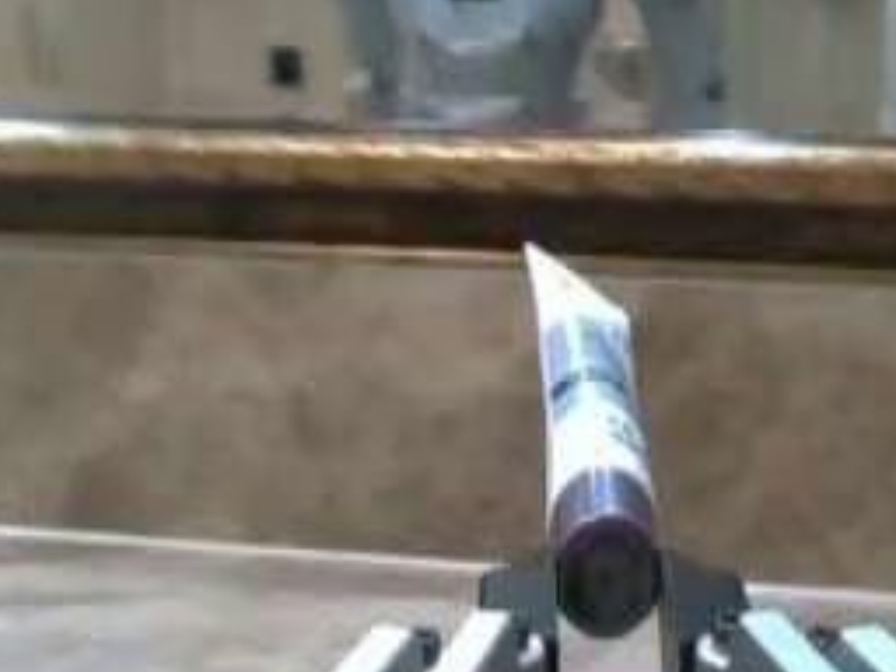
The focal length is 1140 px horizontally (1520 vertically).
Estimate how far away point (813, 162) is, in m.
0.58
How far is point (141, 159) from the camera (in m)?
0.63
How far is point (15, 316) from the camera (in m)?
0.66
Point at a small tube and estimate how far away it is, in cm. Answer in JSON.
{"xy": [596, 442], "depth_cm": 23.2}
